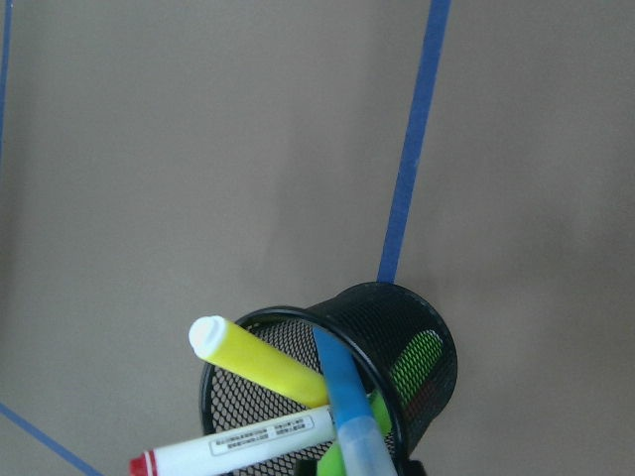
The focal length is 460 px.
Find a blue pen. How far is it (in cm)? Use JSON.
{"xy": [364, 451], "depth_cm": 14.7}
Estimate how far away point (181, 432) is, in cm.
33.2
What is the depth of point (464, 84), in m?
0.226
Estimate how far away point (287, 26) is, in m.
0.272
